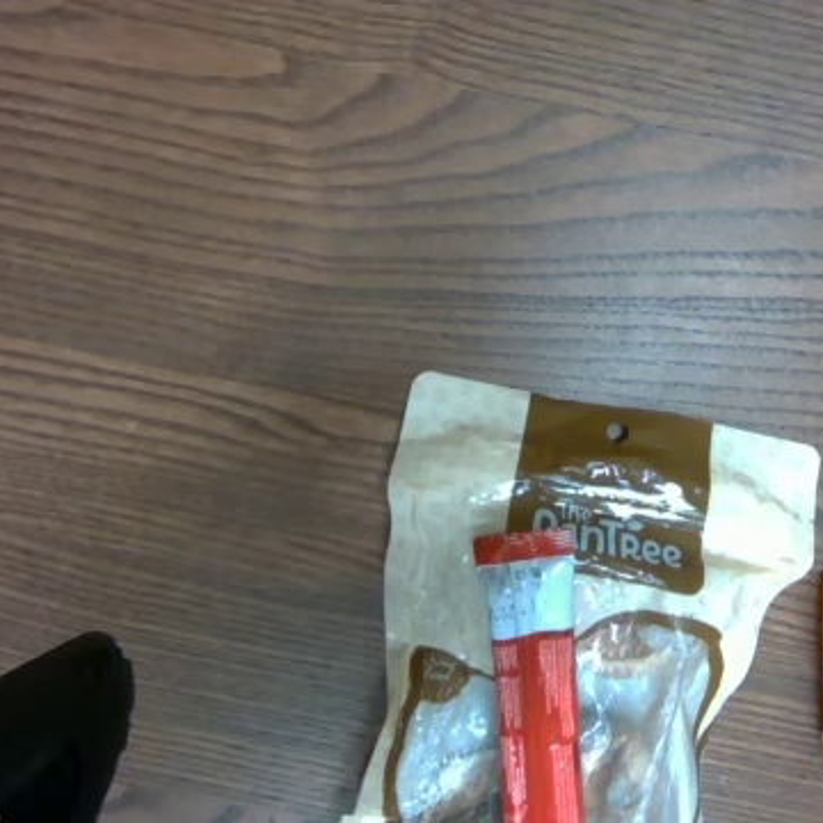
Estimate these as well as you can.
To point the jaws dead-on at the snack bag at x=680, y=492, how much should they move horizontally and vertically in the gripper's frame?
right by 0.060 meters, down by 0.070 meters
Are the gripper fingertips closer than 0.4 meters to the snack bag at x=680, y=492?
yes
